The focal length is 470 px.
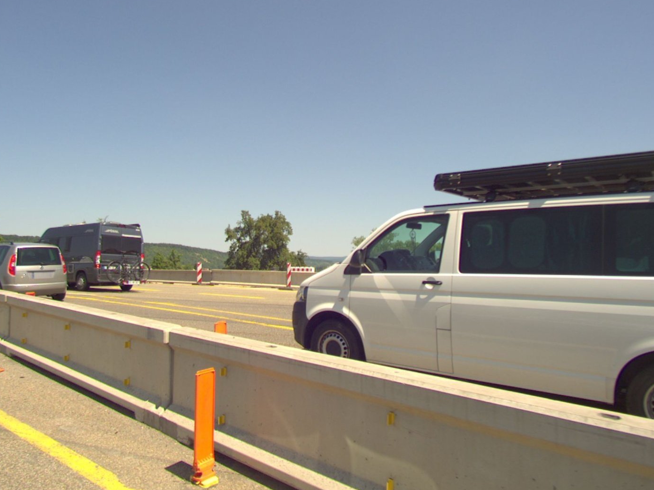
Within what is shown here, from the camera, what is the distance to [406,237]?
514 centimetres

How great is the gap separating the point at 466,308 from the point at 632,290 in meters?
1.21

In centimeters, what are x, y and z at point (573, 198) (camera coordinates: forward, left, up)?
(420, -204, 38)

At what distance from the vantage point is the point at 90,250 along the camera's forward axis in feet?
51.8

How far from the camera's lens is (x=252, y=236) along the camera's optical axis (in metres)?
70.5

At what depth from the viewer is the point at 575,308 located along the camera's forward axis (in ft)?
13.1

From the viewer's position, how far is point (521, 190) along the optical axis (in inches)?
193

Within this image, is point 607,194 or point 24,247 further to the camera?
point 24,247

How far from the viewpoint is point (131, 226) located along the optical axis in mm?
16540

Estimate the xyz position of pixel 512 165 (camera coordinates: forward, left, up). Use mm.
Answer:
(4422, -1634, 692)

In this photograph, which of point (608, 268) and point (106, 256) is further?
point (106, 256)

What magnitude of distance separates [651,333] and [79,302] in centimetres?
1278

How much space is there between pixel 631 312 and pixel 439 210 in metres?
1.75

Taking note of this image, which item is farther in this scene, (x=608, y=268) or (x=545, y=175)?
(x=545, y=175)

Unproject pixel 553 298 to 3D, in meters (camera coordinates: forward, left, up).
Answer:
(4.10, -1.83, -0.42)

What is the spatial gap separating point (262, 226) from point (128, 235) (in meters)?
53.5

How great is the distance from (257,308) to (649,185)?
29.3ft

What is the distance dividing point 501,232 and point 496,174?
54cm

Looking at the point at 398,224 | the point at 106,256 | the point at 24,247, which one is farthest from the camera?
the point at 106,256

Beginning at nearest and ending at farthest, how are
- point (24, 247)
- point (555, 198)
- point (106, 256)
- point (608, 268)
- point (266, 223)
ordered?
1. point (608, 268)
2. point (555, 198)
3. point (24, 247)
4. point (106, 256)
5. point (266, 223)

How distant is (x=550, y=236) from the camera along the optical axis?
423 centimetres

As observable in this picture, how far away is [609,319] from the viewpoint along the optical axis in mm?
3880

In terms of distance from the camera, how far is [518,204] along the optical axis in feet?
14.6
